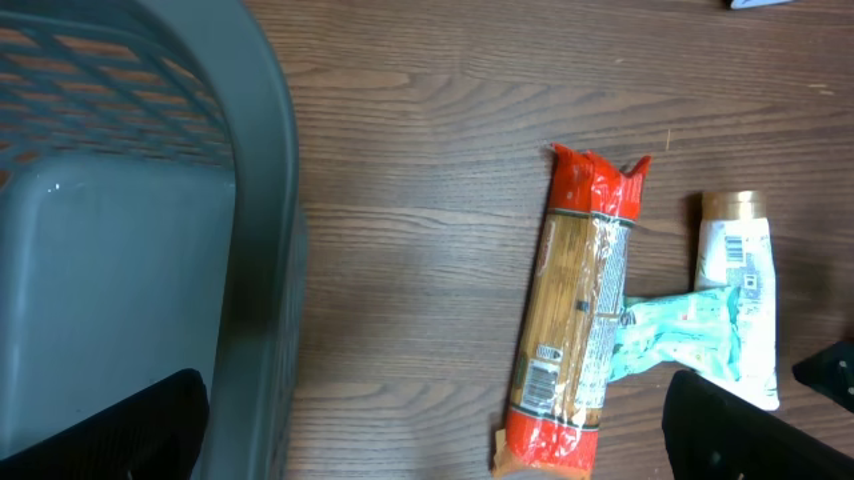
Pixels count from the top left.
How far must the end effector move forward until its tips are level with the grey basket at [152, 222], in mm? 256 mm.
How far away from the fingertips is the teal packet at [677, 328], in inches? 14.5 in.
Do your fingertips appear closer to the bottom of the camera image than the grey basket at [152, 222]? Yes.
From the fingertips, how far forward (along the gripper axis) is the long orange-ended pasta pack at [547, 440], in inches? 7.6 in.
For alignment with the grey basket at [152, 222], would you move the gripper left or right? Left.
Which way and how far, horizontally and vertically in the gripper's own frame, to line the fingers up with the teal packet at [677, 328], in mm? Right 222 mm; down 167 mm.
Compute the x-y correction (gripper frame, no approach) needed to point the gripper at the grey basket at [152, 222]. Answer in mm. Left 229 mm; down 70 mm.
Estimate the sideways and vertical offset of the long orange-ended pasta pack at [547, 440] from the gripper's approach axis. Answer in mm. Right 105 mm; down 251 mm.
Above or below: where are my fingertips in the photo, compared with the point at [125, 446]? Above.
